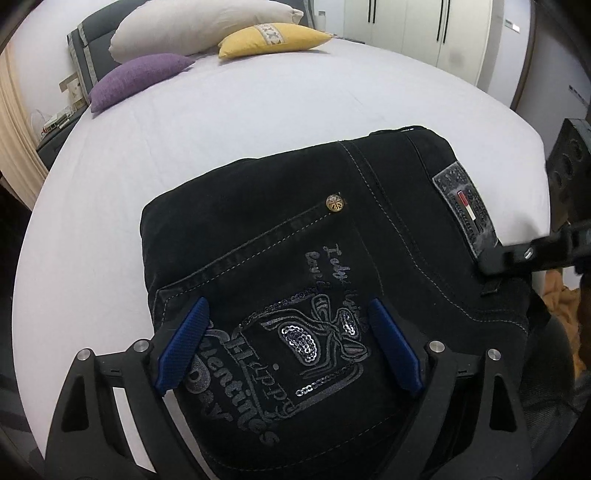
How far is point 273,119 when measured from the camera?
1.192 ft

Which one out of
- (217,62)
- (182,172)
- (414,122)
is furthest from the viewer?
(217,62)

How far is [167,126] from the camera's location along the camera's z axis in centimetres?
36.9

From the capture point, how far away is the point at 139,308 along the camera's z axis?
0.571 ft

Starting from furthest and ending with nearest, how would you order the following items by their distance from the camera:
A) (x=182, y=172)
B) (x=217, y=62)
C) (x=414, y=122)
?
(x=217, y=62), (x=414, y=122), (x=182, y=172)

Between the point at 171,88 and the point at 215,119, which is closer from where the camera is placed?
the point at 215,119

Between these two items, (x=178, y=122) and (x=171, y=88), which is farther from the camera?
(x=171, y=88)

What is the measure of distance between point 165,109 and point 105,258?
416mm

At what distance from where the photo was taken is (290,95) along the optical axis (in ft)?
1.41

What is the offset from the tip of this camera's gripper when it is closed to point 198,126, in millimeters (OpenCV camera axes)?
(-172, -242, 224)

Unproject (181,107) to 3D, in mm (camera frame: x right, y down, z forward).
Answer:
(-257, -308, 420)

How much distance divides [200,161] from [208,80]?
45.7 cm

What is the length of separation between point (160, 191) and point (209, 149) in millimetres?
100

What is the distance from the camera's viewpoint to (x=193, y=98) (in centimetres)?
45.1

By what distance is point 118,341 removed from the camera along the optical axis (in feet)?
0.50

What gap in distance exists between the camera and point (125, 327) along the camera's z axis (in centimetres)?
16.2

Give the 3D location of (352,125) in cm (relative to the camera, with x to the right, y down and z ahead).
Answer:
(10.6, -20.4, 36.1)

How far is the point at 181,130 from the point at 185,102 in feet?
0.56

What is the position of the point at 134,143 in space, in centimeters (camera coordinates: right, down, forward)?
(-31.2, -19.1, 34.3)

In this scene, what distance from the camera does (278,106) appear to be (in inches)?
15.61

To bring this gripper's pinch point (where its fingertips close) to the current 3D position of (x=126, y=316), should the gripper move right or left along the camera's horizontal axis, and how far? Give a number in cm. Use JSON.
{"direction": "left", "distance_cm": 15.9}

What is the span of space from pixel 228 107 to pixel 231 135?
129 mm

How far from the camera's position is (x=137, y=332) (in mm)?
162

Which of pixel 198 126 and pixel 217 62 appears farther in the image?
pixel 217 62

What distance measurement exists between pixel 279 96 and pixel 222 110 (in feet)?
0.42

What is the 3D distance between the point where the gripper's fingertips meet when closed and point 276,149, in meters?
0.24
